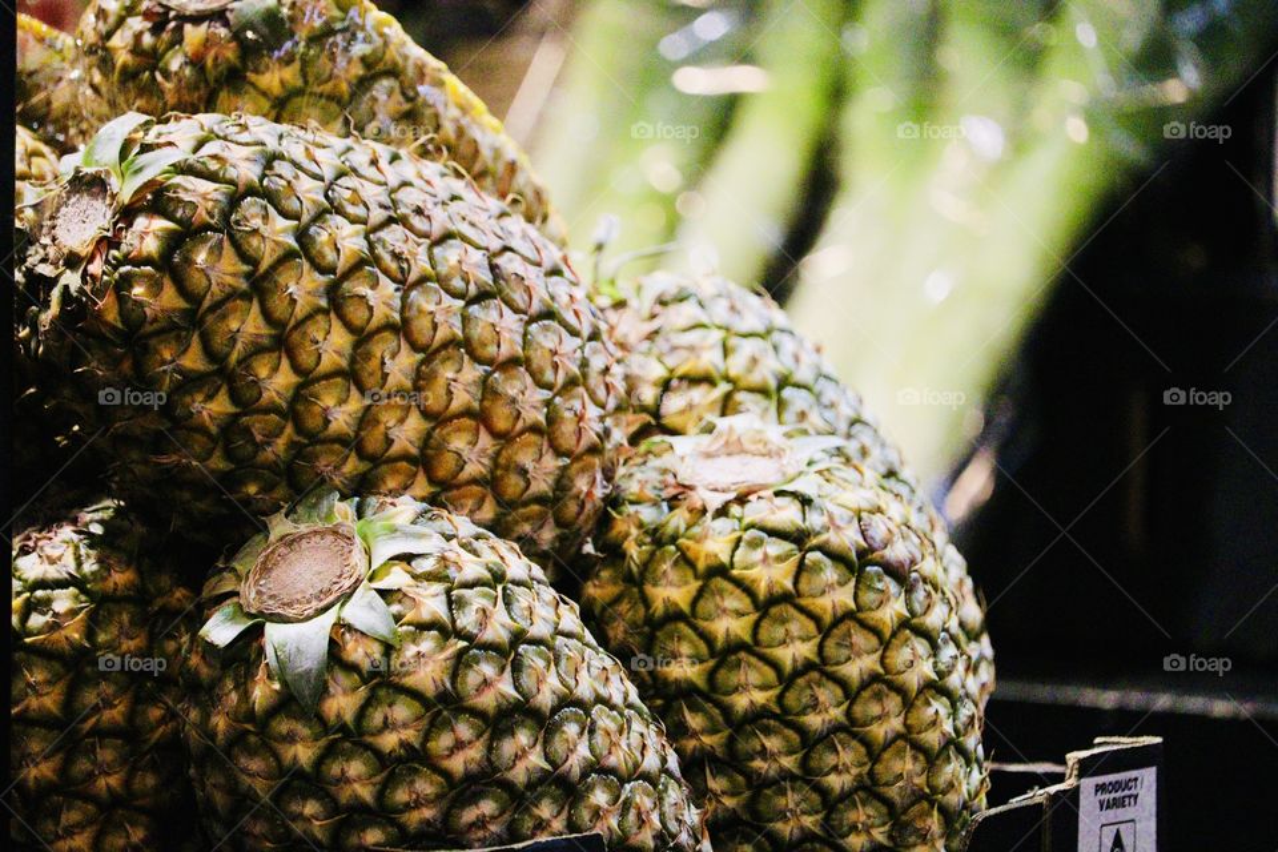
Operator: Of the spot at (53, 478) and the green spiky leaf at pixel (301, 655), which is a longer way from the camera?
Robot: spot at (53, 478)
Operator: Depth check: is the spot at (631, 310) in front of the pineapple at pixel (318, 330) from the camera's point of view? Answer yes or no.
Robot: No
Operator: How far would I have to move to get from the pineapple at pixel (318, 330) to the green spiky leaf at pixel (301, 655) in a straight line, in cm?
Robot: 9.4
Operator: Give me the range from the camera to the spot at (222, 328). Give it in cm.
Robot: 54.8
Operator: Estimate the distance from the camera to the spot at (670, 617). Give it in cm.
Robot: 60.7
